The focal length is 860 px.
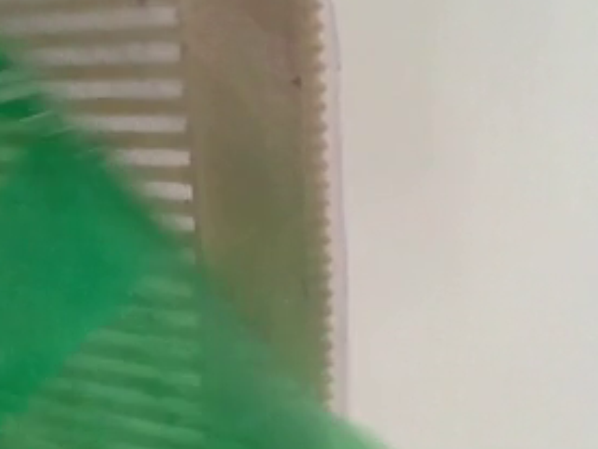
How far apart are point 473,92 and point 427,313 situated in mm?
100

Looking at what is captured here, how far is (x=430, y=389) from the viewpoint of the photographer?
0.392m

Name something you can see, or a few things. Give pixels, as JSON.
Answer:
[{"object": "green bottle", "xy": [7, 369]}]

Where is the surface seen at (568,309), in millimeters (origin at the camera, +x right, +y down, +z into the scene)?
(105, 33, 350)

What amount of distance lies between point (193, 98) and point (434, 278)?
0.783 feet

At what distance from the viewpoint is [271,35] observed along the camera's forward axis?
137 mm

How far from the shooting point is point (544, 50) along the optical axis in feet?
1.022

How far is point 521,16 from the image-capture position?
0.309m

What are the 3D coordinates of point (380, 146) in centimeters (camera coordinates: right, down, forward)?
(3.2, -3.1, 35.0)

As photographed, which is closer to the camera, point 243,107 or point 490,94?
point 243,107

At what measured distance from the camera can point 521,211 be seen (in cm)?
34.1

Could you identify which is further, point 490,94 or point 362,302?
point 362,302

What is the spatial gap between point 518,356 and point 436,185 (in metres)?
0.082

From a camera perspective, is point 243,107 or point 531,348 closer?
point 243,107

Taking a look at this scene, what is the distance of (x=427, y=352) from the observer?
384 mm

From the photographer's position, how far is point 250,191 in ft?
0.469

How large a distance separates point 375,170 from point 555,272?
0.263 feet

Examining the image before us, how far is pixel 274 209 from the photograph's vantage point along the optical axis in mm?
142
